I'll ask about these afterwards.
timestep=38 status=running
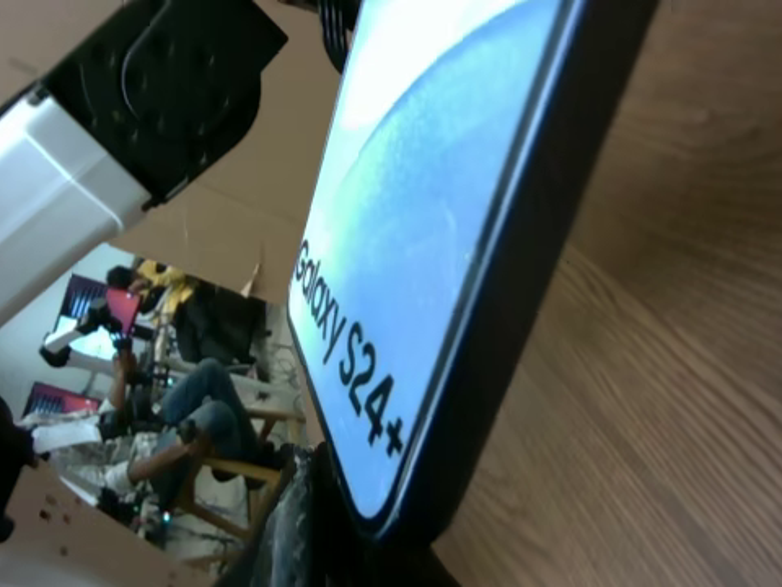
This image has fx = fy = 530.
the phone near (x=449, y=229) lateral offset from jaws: Right by 1.0 centimetres.
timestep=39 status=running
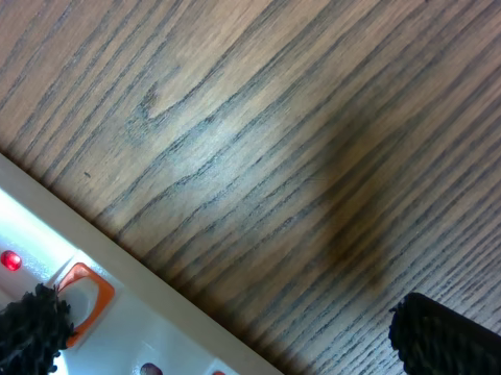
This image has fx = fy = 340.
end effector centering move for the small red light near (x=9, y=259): Left by 6.9 centimetres, up by 0.8 centimetres.
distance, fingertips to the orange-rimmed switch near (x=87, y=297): 4.6 centimetres.
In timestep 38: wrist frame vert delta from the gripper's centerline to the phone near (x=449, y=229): Up by 5.5 centimetres.
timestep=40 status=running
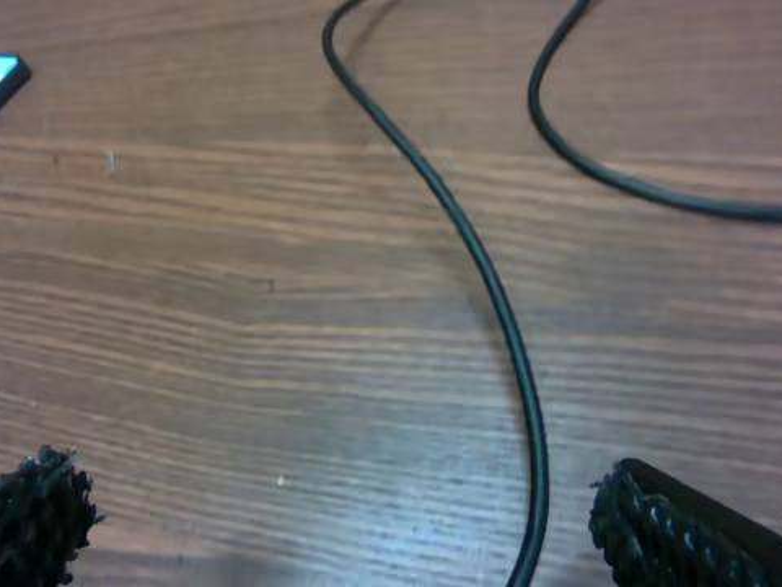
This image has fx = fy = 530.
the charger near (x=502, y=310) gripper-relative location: Right by 4.4 centimetres, up by 0.1 centimetres, forward by 6.8 centimetres.
